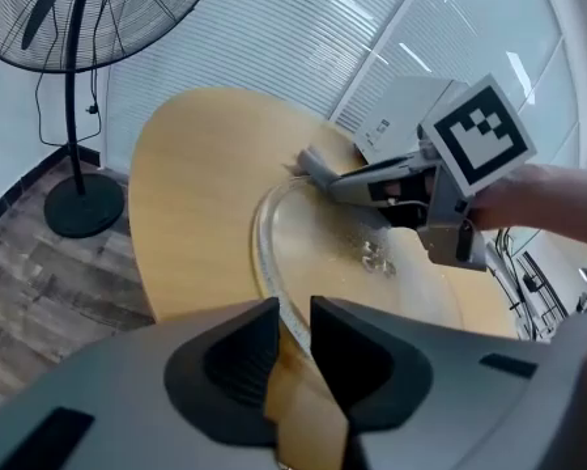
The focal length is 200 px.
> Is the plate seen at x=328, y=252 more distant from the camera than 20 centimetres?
no
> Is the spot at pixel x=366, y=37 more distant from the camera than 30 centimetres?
yes
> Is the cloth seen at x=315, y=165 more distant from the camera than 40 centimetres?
no
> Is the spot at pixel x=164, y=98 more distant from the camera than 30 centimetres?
yes
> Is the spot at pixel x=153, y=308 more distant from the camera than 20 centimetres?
no
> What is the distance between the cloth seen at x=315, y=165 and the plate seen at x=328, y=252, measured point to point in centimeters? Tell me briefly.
roughly 11.7 centimetres
